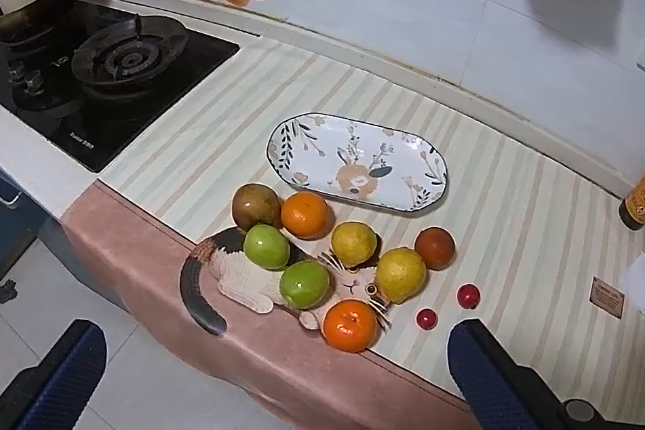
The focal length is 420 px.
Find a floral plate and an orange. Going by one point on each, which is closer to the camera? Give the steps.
Floral plate: at (338, 157), depth ~ 64.1 cm
Orange: at (349, 328), depth ~ 45.1 cm
Depths: 45.1 < 64.1
Closer to the camera: orange
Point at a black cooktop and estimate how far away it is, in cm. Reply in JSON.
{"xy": [93, 117], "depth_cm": 71.4}
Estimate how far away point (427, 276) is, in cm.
52.8
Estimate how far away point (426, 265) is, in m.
0.516
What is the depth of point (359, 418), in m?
0.430
